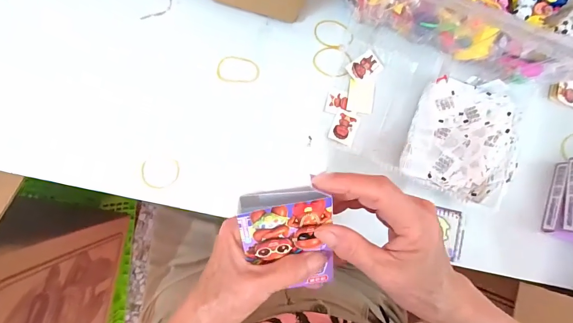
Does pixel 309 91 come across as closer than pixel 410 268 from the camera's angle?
No

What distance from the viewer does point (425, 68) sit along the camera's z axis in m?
0.421

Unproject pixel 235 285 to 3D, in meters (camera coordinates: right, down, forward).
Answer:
(-0.037, 0.089, 0.244)

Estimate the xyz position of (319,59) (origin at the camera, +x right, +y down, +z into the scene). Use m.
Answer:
(0.041, -0.126, 0.420)

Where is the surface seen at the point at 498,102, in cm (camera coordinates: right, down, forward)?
(25.7, -7.1, 41.2)

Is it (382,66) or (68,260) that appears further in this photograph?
(68,260)

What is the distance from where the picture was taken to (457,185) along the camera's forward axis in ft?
1.314

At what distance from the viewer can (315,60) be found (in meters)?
0.420

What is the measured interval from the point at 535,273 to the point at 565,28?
31.1 cm

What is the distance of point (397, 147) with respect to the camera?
416 millimetres

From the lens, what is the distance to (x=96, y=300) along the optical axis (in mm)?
746

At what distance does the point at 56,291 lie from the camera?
562mm

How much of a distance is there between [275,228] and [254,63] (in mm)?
243

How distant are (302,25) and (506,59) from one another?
0.246 meters

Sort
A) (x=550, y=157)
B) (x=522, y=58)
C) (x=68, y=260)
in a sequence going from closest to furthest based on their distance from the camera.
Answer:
(x=522, y=58) < (x=550, y=157) < (x=68, y=260)

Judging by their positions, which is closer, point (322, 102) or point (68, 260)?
point (322, 102)

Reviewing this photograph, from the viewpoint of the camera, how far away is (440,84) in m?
0.429

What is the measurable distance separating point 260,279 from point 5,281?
394 mm

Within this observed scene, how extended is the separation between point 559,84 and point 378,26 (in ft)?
0.839

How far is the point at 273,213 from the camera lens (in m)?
0.229

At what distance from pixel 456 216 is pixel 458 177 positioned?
0.190ft

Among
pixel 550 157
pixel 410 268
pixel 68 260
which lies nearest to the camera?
pixel 410 268

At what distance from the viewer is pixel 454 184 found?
0.401 m
